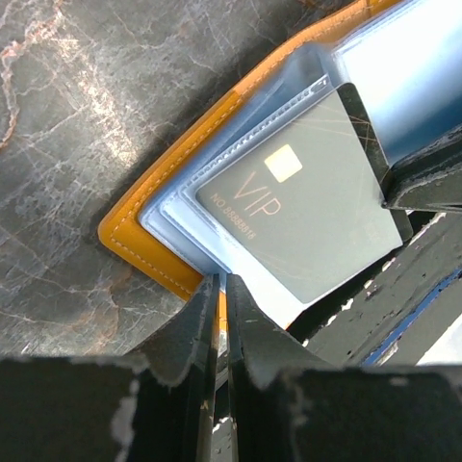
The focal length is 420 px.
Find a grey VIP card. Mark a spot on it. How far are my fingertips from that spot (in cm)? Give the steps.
Where the fingertips would meet: at (220, 284), depth ≈ 14.9 cm
Grey VIP card: at (295, 199), depth ≈ 13.1 cm
Forward = object depth - fingertip depth = 13.1 - 14.9 = -1.8 cm
Right of the fingertips ≈ 2.4 cm
Down from the fingertips ≈ -2.9 cm
Straight-line distance = √(forward² + right² + down²) = √((-1.8)² + 2.4² + (-2.9)²) = 4.2 cm
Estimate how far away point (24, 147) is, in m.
0.10
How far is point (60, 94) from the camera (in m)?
0.10
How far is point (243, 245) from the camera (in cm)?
13.7
